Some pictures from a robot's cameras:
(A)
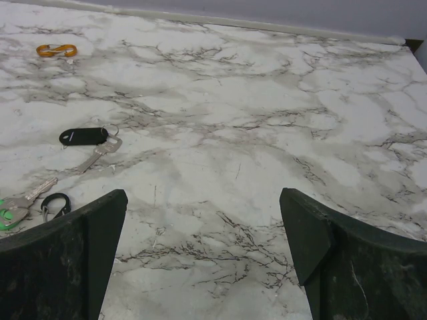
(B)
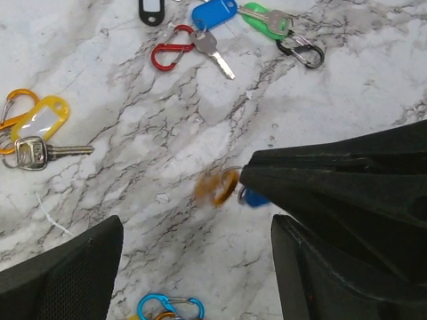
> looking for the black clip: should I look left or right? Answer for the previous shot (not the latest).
Left
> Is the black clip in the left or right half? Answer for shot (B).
Right
